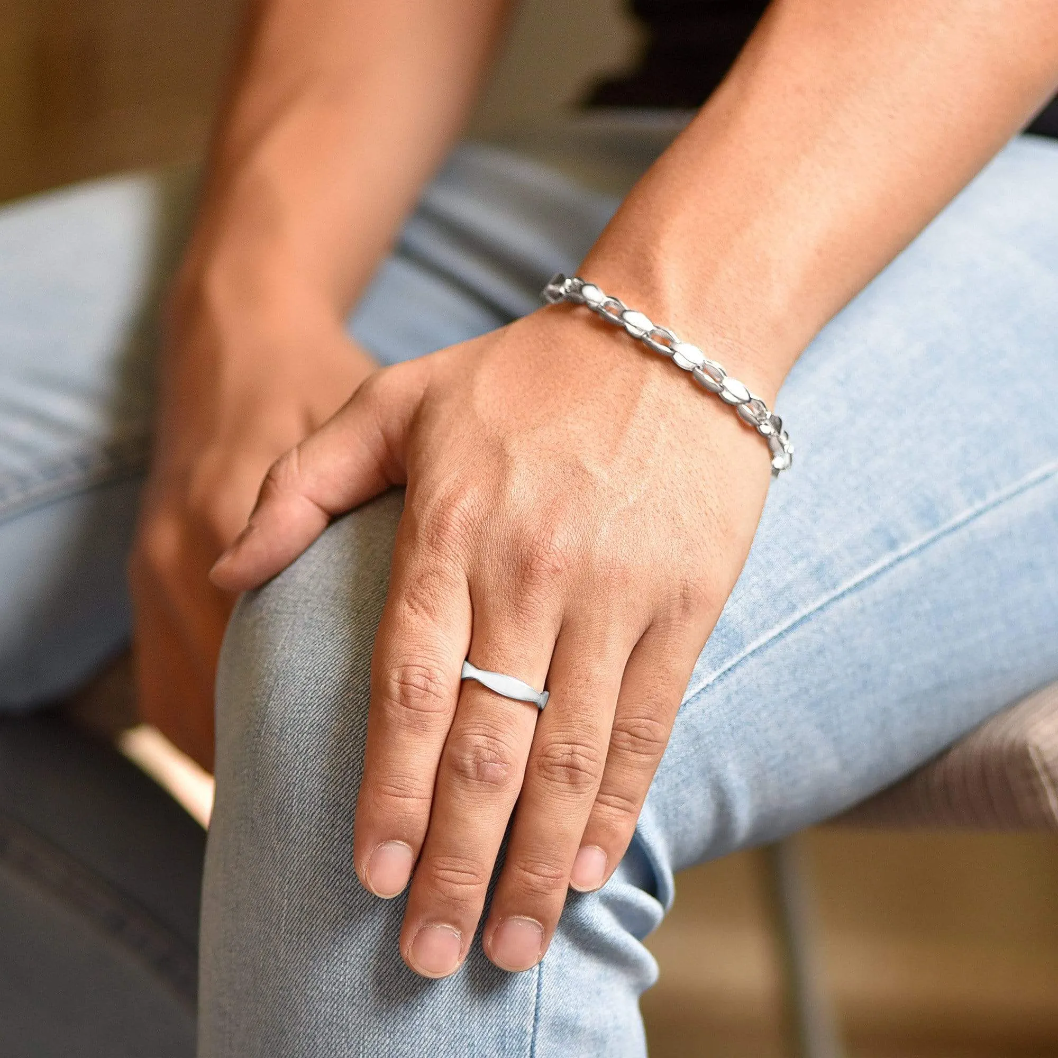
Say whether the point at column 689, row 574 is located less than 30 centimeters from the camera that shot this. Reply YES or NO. NO.
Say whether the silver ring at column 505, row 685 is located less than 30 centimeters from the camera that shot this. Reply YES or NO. NO.
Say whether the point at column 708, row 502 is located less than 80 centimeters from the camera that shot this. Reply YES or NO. YES.
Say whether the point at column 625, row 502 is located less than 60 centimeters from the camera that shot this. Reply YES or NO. YES.
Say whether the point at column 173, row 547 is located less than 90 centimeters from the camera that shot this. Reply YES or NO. YES.
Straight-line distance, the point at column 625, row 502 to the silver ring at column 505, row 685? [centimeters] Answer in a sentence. The point at column 625, row 502 and the silver ring at column 505, row 685 sit about 5.3 centimeters from each other.
